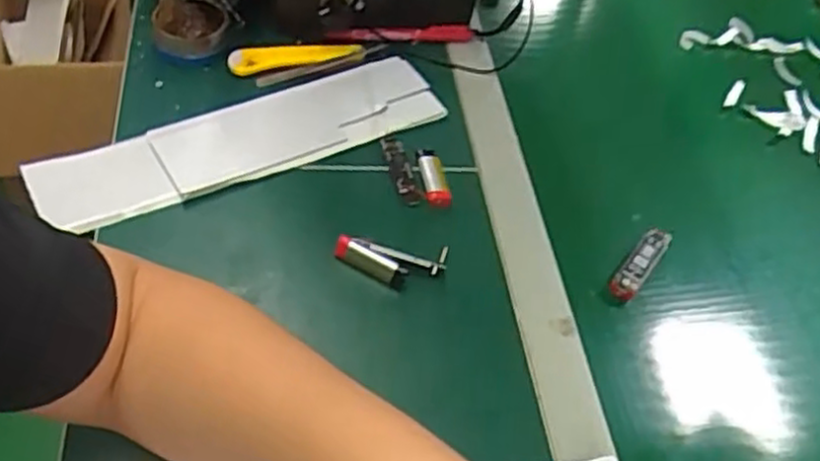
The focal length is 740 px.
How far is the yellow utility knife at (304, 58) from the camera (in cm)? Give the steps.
Edges: (227, 67), (361, 46)
True size across the line of sight ~ 12.2 cm
Size in pixels = sqrt((361 - 227)**2 + (67 - 46)**2) = 136 px
Distance = focal length * true size / size in pixels = 740 * 12.2 / 136 = 66.4 cm
